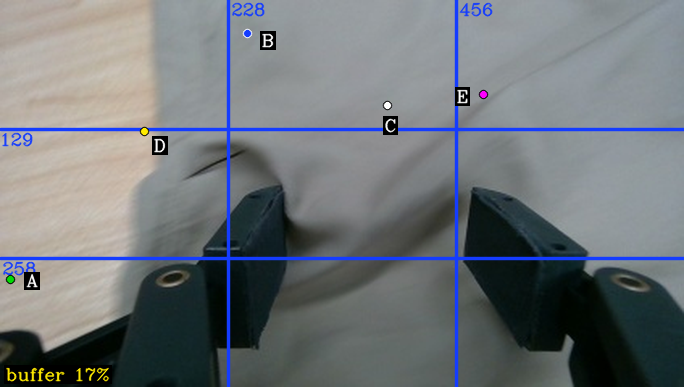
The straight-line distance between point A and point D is 6.5 centimetres.
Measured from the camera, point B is 15.8 centimetres away.
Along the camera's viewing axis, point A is 11.3 centimetres out.
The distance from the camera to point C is 13.4 centimetres.
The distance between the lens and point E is 13.8 centimetres.
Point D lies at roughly 13.7 centimetres from the camera.
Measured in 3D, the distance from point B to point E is 10.6 centimetres.
